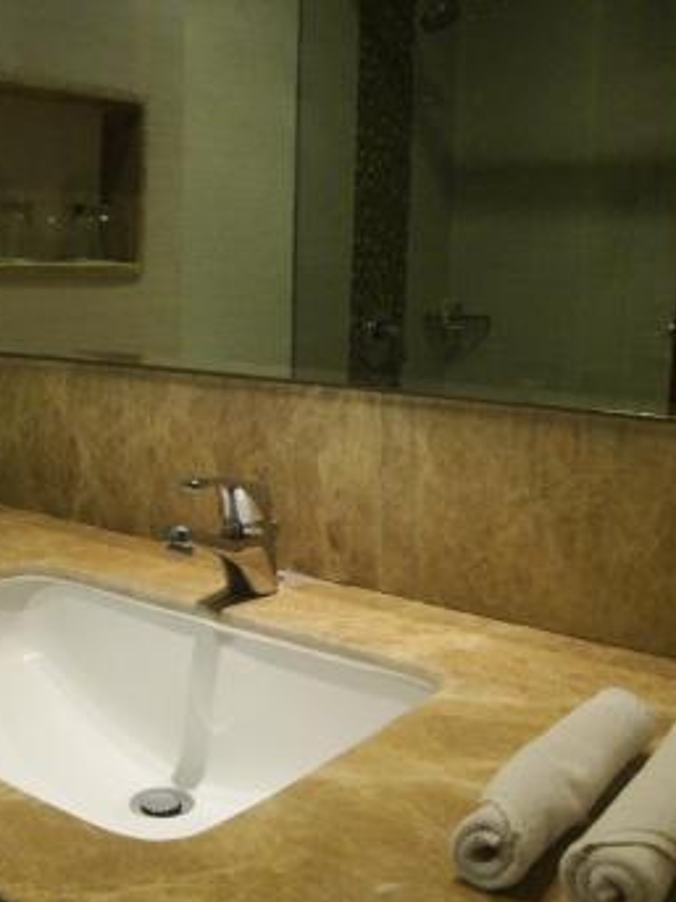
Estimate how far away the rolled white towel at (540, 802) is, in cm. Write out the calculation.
Edge pixels: (640, 697), (458, 879)
Actual size ≈ 15.3 cm
Apparent size = √((640 - 458)² + (879 - 697)²) = 257 px
Focal length ≈ 1130 px
Distance from the camera = focal length · actual size / apparent size = 1130 · 15.3 / 257 = 67.3 cm
